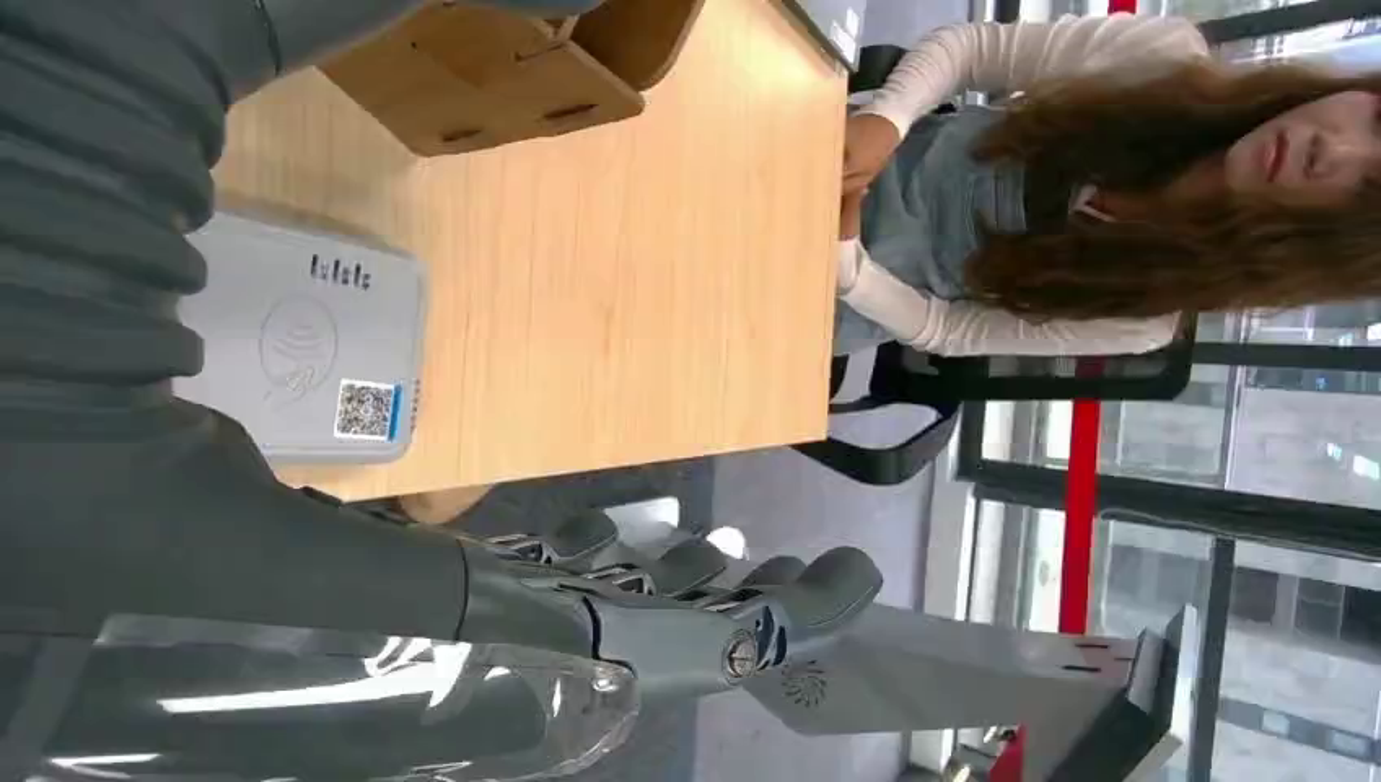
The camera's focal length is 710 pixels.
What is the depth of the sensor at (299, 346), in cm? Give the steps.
Physical size ≈ 8.4 cm
Opposite edges: (291, 461), (309, 227)
Size in the image = √((309 - 291)² + (461 - 227)²) = 235 px
Distance from the camera = focal length × physical size / size in the image = 710 × 8.4 / 235 = 25.4 cm
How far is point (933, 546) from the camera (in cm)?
315.2
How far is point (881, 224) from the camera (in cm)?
95.9
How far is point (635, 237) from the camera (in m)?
0.43
